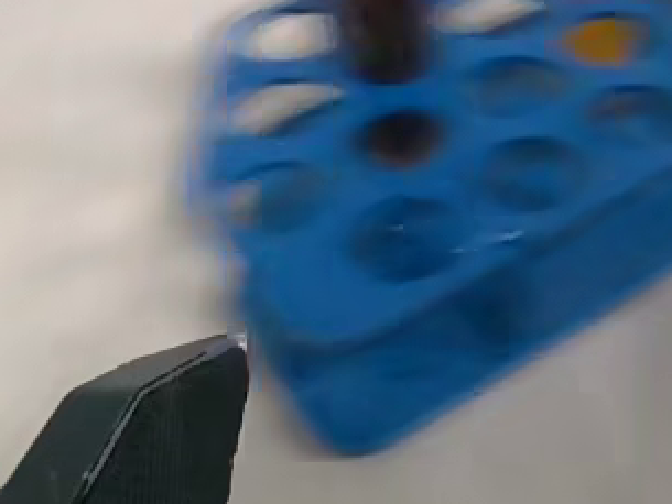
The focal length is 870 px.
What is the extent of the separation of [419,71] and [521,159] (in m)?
0.042

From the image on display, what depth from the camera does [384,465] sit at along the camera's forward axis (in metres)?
0.204

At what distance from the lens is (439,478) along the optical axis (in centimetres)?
19.9

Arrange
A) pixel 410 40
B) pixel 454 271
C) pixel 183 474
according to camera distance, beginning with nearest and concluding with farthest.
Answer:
pixel 183 474 < pixel 454 271 < pixel 410 40

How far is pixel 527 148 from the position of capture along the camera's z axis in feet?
0.705

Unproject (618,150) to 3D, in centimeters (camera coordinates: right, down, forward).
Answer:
(6.8, -2.5, 20.9)

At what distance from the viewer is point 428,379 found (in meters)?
0.213

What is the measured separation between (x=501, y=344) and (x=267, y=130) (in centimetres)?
8.3

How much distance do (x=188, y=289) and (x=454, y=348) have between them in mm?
84

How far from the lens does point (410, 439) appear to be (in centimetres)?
20.9

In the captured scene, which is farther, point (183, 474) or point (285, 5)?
point (285, 5)

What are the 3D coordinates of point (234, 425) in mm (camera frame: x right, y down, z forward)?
(-11, 19, 98)

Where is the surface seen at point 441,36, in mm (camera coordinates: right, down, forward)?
(30, -61, 253)

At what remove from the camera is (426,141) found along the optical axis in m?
0.228

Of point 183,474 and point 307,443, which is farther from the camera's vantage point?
point 307,443

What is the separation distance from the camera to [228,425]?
97mm

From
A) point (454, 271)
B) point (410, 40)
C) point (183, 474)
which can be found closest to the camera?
point (183, 474)

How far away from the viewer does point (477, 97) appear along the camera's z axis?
233 millimetres

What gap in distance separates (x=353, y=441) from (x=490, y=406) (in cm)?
3.4

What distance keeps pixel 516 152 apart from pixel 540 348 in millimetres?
49

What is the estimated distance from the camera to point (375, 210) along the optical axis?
0.674 feet

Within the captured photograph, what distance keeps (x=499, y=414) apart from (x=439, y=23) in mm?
106

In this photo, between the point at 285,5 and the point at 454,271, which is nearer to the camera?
the point at 454,271
